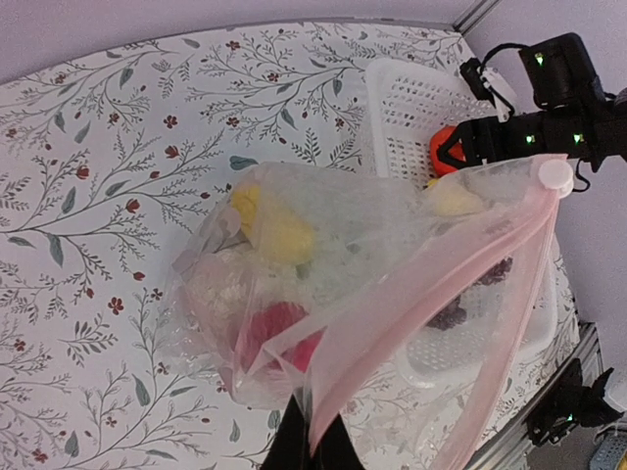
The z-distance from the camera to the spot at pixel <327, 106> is seventeen inches.
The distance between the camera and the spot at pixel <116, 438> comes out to ten inches.
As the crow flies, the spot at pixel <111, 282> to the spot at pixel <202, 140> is seven inches.
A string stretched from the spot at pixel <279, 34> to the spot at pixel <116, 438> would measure twenty-two inches.
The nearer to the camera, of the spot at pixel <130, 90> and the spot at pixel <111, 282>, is the spot at pixel <111, 282>.
